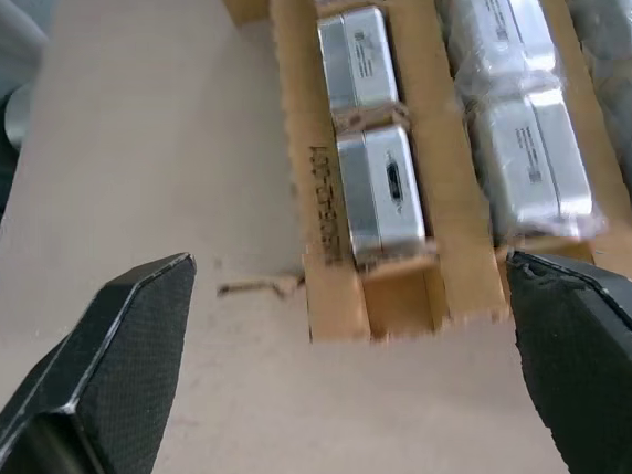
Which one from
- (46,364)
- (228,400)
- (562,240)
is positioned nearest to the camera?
(46,364)

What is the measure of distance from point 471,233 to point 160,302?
0.315 ft

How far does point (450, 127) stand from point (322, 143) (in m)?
0.043

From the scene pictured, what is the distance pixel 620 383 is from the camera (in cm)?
6.3

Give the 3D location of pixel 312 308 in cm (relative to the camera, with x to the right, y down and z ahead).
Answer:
(-0.1, 2.2, 13.5)

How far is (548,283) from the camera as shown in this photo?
81 mm

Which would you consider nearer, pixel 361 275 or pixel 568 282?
pixel 568 282

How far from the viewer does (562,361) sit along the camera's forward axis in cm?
7.7

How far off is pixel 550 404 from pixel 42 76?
0.270m

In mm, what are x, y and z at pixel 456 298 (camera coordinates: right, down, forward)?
(42, 19, 132)

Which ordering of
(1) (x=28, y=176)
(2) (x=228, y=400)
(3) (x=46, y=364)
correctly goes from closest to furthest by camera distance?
(3) (x=46, y=364) → (2) (x=228, y=400) → (1) (x=28, y=176)

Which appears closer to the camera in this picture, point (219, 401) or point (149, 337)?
point (149, 337)

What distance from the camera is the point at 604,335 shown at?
65 mm

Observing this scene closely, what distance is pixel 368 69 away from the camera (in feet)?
0.486

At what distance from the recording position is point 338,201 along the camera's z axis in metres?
0.146

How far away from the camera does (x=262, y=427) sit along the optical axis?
16.2cm

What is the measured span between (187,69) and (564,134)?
168 millimetres

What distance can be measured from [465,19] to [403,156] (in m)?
0.054

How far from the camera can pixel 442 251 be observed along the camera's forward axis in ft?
0.446

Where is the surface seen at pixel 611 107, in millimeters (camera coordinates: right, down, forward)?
(94, -41, 140)

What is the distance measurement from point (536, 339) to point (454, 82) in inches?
3.87

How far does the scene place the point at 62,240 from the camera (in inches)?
7.97

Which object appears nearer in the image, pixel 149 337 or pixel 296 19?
pixel 149 337
